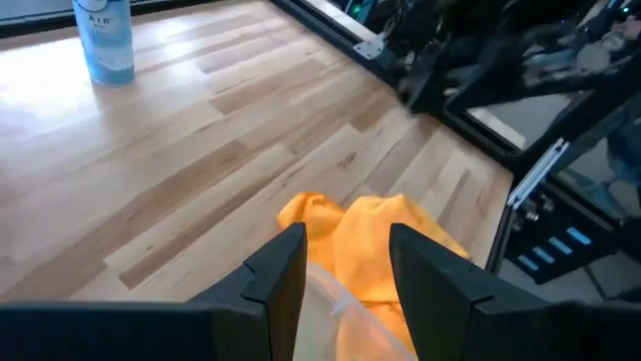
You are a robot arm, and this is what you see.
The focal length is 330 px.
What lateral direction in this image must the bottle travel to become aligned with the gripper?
Right
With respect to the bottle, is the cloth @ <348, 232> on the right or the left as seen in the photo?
Right
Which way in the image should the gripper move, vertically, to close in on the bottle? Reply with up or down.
Up
